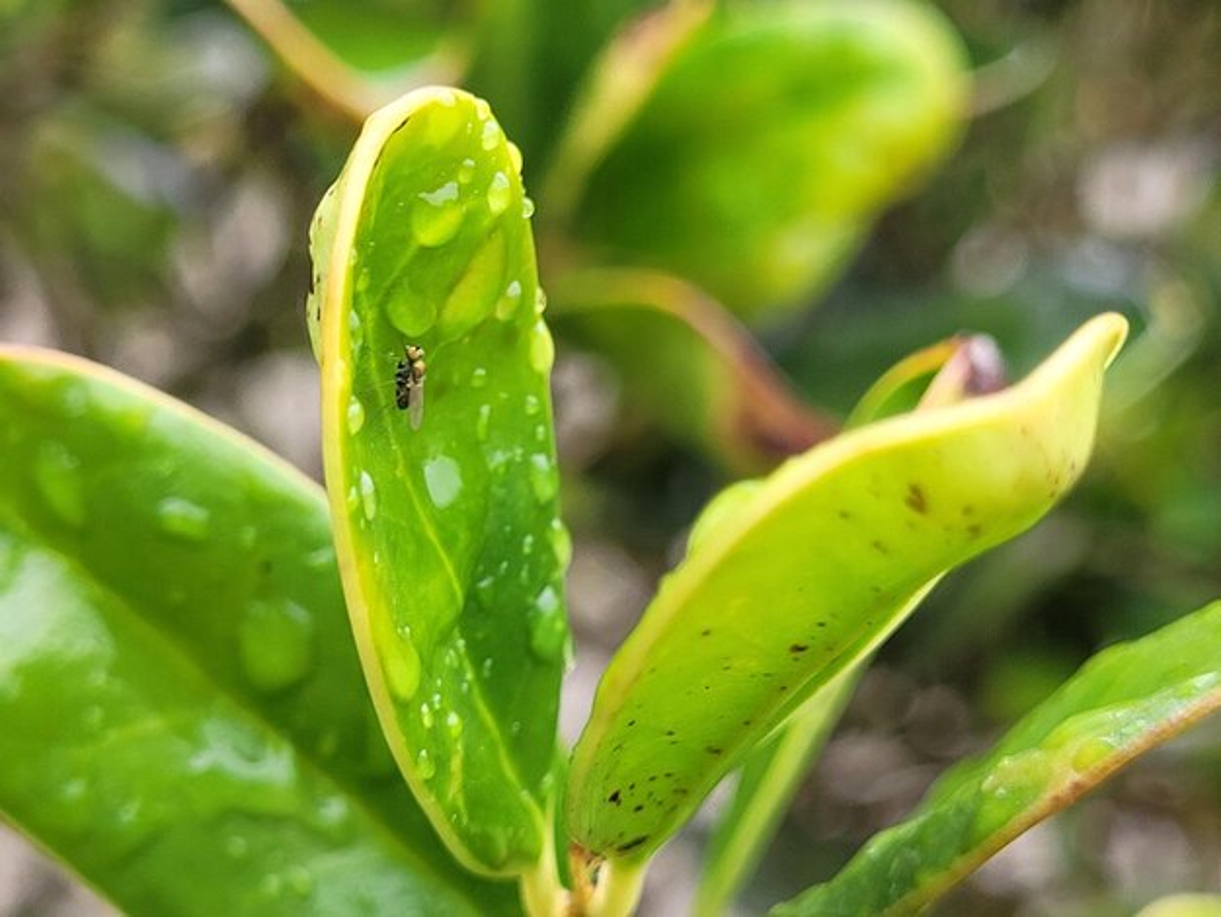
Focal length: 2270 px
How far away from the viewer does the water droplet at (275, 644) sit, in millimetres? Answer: 97
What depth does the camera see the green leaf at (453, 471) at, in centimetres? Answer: 9.0
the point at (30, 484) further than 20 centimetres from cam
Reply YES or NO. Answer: NO
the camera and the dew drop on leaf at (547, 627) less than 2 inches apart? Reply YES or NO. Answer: NO
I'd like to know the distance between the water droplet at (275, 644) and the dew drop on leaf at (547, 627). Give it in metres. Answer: 0.012
